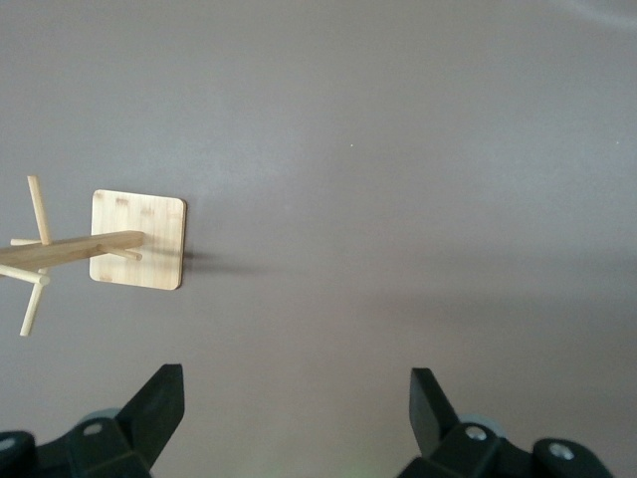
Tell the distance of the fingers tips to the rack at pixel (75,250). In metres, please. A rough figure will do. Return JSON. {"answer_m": 0.44}
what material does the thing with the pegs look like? light-coloured wood, maybe bamboo
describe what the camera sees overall A light wooden stand with a square base and several pegs sticks in from the left, over a plain grey surface. Two black gripper fingers show along the bottom edge. The rest of the surface is empty apart from soft shadows and glare.
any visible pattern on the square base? faint wood grain with a few darker brown marks
